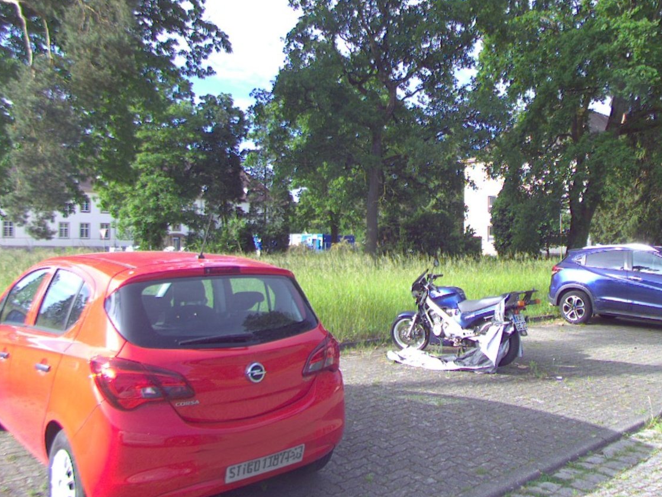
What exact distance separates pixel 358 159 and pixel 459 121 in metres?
5.30

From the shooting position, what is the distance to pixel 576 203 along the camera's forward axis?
28.9 metres

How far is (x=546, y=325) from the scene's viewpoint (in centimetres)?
1114

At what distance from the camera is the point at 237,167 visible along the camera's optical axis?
5232 centimetres

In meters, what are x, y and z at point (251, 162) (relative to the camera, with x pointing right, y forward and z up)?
(-7.42, 55.97, 7.80)

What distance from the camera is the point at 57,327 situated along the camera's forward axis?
12.1 ft

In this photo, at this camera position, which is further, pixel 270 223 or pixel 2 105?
pixel 270 223

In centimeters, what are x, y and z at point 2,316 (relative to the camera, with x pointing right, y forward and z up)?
(-249, 466, -49)

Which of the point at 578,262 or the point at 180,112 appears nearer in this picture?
the point at 578,262

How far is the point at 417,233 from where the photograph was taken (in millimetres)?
37643

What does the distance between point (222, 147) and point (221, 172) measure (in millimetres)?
2202

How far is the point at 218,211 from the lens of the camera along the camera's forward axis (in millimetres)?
49994

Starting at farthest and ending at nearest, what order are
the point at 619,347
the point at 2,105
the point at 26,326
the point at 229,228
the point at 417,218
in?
the point at 229,228 → the point at 417,218 → the point at 2,105 → the point at 619,347 → the point at 26,326

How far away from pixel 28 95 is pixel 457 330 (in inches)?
649

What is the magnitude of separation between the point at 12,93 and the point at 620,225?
44.0 meters

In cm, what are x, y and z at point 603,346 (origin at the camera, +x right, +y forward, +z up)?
(425, 891, -146)

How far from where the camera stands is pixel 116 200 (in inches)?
2168

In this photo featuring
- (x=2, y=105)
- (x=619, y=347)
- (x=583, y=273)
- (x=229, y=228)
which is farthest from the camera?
(x=229, y=228)

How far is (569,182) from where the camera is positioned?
94.9 feet

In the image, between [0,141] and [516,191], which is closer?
[0,141]

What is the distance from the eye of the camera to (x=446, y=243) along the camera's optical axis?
35359mm

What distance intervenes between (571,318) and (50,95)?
17.3m

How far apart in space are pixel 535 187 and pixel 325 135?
53.9 ft
